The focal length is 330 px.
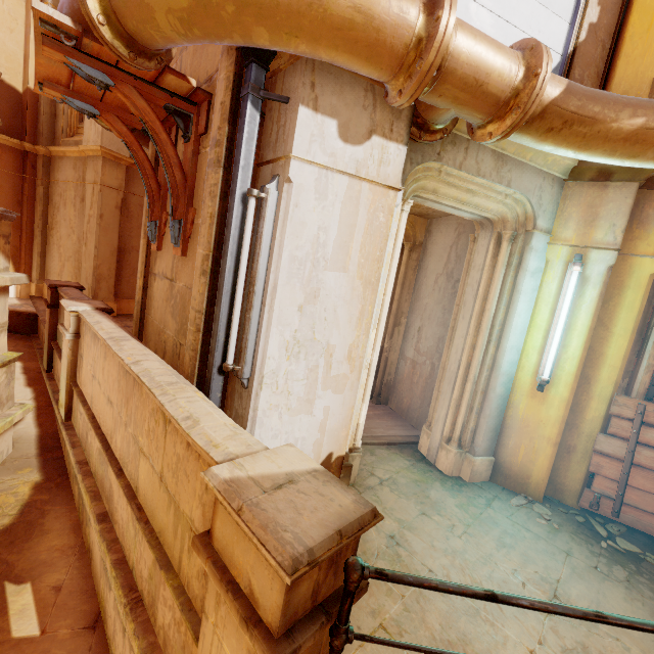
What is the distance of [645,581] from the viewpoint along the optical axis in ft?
10.2

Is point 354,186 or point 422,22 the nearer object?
point 422,22

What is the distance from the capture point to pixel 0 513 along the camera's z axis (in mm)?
4449

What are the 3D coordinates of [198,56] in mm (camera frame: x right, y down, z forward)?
(-1370, -2888, 3494)

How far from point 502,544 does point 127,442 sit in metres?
3.84

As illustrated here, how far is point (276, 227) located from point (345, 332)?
111cm

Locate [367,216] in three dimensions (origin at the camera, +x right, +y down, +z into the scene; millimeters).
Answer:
(354, -973, 2869)

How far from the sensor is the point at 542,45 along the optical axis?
2.42 m

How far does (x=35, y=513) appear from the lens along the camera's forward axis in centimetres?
456

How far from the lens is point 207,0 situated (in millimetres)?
2080

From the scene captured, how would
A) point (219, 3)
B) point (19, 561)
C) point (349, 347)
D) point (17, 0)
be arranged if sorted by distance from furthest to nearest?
point (17, 0) → point (19, 561) → point (349, 347) → point (219, 3)

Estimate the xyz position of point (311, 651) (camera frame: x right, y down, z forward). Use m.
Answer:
(-0.08, 1.57, 1.58)

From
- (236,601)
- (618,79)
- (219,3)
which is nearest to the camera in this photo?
(236,601)

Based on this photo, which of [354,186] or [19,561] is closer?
[354,186]

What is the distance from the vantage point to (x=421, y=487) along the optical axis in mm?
3953

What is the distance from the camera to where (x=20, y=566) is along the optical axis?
3.91m

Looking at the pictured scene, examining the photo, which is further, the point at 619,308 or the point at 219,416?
the point at 619,308

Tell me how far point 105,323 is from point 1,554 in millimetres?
3031

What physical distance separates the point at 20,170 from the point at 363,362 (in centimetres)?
1283

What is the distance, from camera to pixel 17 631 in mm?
3355

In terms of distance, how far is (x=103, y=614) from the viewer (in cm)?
361

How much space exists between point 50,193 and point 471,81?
41.7 feet

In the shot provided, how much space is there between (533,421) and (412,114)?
3.77 m
